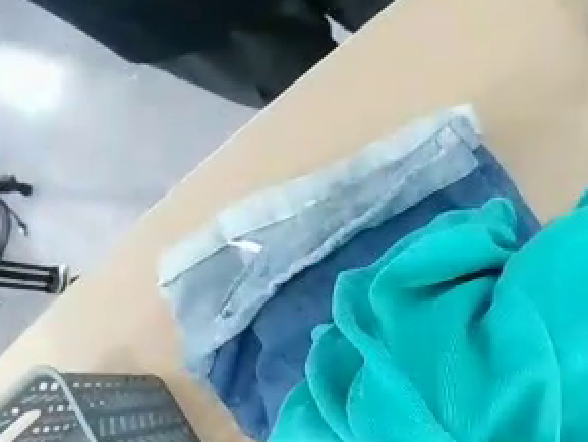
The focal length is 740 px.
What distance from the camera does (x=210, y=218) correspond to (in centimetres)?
56.6

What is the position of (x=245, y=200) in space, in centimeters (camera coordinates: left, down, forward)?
(3.4, -1.4, 50.2)

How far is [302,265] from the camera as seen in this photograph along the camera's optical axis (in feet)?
1.41

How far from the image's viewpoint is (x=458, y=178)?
421 mm

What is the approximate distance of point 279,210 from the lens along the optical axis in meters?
0.49

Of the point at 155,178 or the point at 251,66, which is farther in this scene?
the point at 155,178

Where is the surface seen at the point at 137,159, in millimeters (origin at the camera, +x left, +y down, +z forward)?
(362, -141, 1666)

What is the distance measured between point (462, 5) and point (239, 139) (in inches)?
7.71

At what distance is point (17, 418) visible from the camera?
19.80 inches

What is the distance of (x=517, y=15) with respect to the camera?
1.620 feet

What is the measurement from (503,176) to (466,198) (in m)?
0.03

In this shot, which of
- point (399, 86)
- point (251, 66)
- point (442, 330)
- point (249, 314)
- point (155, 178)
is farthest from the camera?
point (155, 178)

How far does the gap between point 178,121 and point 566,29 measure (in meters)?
1.25

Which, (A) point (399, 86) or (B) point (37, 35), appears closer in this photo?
(A) point (399, 86)

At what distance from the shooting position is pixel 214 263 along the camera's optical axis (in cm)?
52.2

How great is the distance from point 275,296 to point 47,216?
4.744 ft

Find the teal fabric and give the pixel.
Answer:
(568, 351)

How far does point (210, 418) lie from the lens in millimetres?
548
